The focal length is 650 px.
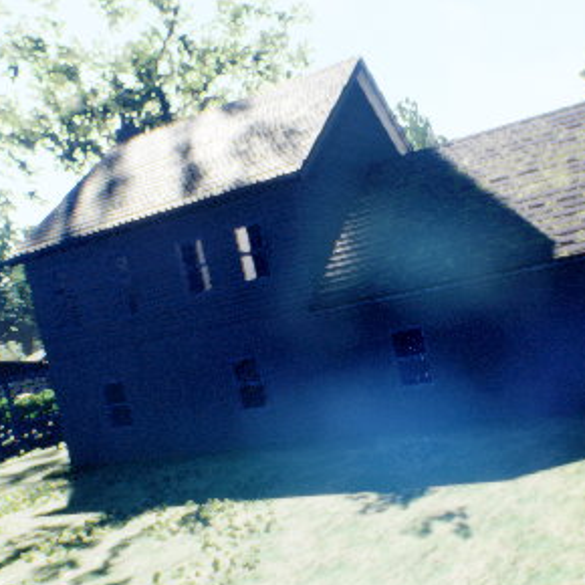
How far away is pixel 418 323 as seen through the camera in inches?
615

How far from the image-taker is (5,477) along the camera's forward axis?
23.9 metres

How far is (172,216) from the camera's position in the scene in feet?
62.8

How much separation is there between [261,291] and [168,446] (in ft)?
19.3

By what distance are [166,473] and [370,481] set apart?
7.52 metres

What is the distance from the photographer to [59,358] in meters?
22.4

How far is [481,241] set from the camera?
1537cm

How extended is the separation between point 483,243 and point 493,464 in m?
6.28

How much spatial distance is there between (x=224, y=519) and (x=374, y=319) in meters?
6.61

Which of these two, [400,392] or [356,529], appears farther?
[400,392]

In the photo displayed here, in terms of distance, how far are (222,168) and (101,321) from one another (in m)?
6.09

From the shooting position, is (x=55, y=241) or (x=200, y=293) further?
(x=55, y=241)

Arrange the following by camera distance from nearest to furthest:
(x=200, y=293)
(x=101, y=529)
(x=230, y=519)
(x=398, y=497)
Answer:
1. (x=398, y=497)
2. (x=230, y=519)
3. (x=101, y=529)
4. (x=200, y=293)

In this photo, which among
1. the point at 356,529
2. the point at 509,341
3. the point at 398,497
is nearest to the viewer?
the point at 356,529

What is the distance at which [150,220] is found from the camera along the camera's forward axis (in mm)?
19436

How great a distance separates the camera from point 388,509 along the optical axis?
32.1ft

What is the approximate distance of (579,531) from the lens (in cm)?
705

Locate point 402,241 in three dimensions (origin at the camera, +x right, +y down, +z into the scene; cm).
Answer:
(300, -136, 1718)

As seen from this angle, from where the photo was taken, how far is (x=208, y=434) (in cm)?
1940

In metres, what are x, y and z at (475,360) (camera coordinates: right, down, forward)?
(4.39, 1.62, 14.88)

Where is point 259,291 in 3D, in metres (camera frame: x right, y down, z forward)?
(-0.78, 0.01, 18.12)

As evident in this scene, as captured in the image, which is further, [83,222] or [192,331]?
[83,222]

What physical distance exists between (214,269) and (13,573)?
944cm
